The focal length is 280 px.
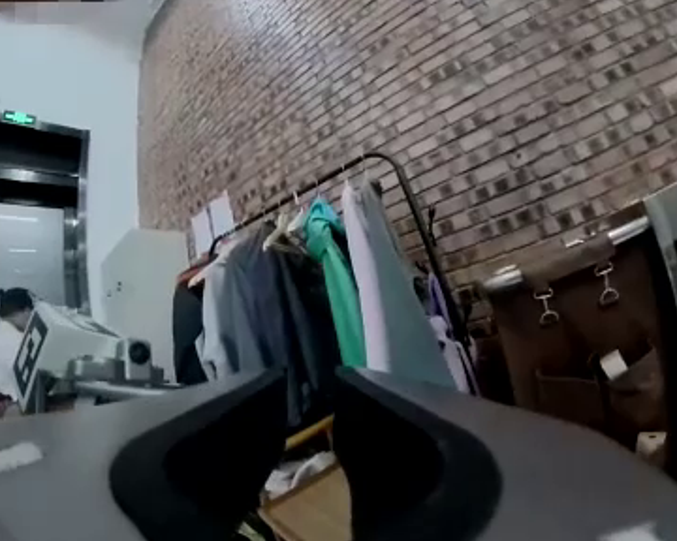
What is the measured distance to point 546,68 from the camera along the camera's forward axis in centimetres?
69.9

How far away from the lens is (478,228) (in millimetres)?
897

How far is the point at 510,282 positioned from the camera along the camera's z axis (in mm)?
446

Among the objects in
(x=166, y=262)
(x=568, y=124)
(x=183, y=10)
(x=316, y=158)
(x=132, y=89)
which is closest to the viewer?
(x=568, y=124)

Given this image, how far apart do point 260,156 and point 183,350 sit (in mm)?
1041

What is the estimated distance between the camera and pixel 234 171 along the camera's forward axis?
5.107 feet

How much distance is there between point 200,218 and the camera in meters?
1.773

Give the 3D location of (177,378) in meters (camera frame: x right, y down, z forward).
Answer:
(-0.643, 0.457, 1.041)

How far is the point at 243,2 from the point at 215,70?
0.573 m

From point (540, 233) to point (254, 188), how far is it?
52.04 inches

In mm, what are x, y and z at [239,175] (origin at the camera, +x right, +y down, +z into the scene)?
(-574, -546, 1529)

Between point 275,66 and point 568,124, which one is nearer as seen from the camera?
point 568,124

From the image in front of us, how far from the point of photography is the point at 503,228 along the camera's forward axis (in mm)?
853

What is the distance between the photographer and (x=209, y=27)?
5.601 feet

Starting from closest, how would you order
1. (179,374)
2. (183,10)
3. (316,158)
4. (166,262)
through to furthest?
(179,374)
(316,158)
(166,262)
(183,10)

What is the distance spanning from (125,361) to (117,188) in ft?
9.952

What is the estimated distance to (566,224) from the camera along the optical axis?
746 millimetres

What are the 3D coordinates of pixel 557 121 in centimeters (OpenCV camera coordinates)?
(71.4, -45.3, 71.6)

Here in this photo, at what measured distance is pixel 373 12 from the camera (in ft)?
3.265

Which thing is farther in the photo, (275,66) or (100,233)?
(100,233)

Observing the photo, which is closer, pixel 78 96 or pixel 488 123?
pixel 488 123

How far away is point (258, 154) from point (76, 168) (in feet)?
7.066

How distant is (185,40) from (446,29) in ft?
8.108
